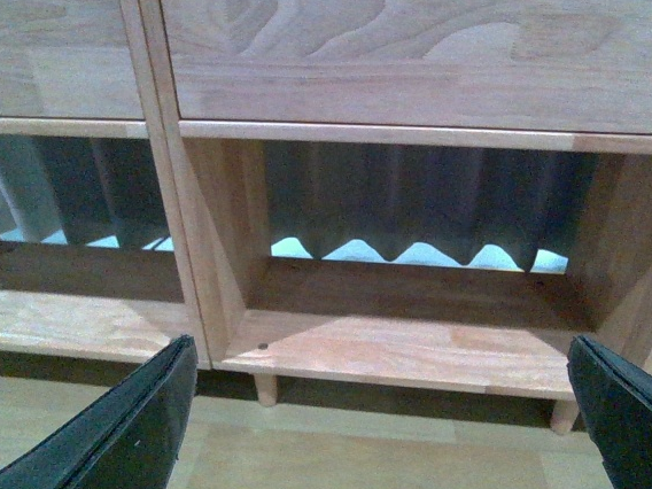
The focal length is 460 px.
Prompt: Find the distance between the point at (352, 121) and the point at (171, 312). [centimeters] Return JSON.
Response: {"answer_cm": 46.6}

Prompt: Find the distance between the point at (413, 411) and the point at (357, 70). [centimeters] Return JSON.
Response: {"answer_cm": 53.5}

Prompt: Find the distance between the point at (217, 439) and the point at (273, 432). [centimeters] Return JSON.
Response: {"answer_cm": 8.5}

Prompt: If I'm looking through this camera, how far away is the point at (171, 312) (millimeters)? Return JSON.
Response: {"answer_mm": 745}

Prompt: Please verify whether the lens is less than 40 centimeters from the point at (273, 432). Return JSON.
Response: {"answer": false}

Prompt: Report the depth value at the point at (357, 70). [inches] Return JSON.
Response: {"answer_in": 16.7}

